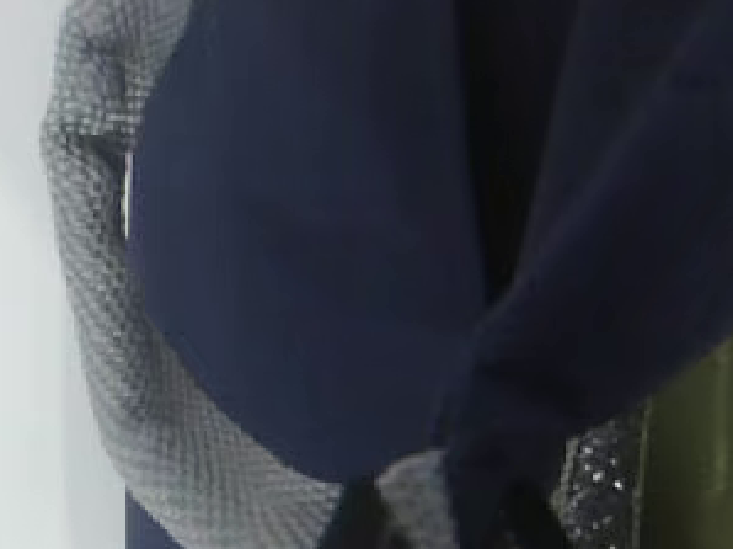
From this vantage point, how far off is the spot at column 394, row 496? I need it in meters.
0.104
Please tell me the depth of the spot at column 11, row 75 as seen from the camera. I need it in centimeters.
26.0
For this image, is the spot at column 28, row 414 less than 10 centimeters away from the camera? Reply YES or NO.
NO
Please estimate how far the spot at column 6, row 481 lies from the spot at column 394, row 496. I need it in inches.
6.9
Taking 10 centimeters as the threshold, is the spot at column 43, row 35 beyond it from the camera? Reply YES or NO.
YES
